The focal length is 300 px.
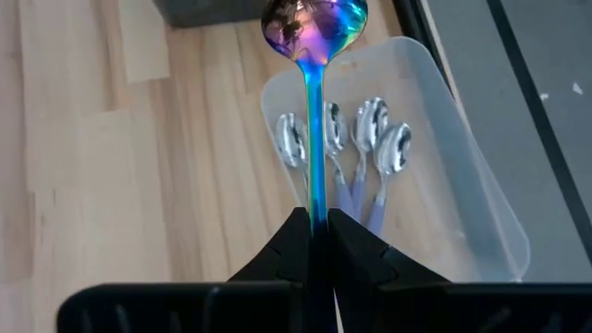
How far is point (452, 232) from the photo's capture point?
28.8 cm

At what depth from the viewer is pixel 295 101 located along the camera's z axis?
30.5cm

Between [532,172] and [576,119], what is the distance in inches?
14.19

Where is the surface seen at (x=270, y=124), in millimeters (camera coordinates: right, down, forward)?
(-24, -44, 297)

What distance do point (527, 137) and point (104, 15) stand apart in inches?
61.34

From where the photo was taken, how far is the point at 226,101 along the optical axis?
29.8 cm

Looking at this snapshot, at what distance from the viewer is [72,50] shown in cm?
29.4

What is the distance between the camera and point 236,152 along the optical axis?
0.288m

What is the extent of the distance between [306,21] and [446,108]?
0.247 metres

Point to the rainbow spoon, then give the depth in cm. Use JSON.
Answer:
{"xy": [314, 27], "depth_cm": 11.3}

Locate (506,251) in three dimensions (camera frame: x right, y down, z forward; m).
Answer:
(0.203, 0.079, 0.282)

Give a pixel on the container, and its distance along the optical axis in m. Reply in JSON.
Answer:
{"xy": [462, 185], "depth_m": 0.298}

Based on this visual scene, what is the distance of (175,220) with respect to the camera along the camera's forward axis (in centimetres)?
26.9

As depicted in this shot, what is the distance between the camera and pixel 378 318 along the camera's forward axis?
0.062 metres

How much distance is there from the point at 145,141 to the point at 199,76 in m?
0.084

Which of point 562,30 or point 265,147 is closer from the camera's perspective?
point 265,147

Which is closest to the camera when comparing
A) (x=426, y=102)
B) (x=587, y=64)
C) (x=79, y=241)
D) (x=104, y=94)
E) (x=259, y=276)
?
(x=259, y=276)

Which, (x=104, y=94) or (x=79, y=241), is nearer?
(x=79, y=241)

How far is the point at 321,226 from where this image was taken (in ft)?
0.313
